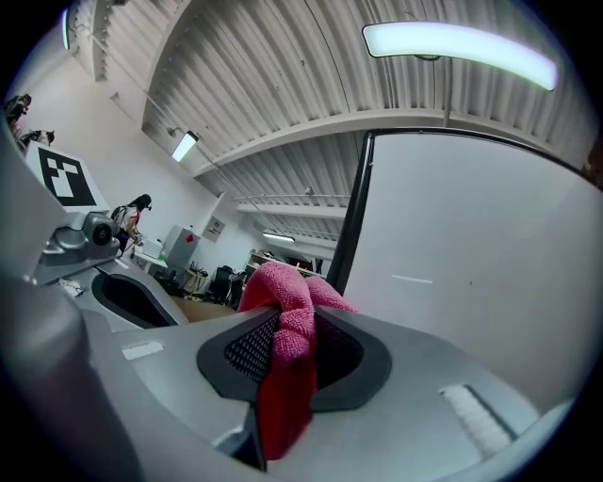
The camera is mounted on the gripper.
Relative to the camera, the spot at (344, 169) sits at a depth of 69.6 inches.
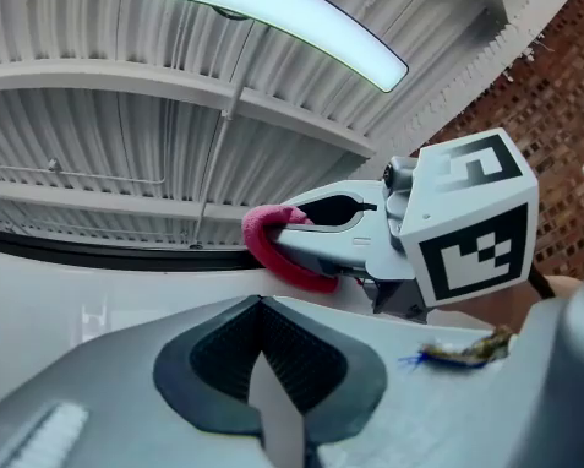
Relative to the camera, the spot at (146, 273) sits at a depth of 5.5 inches.
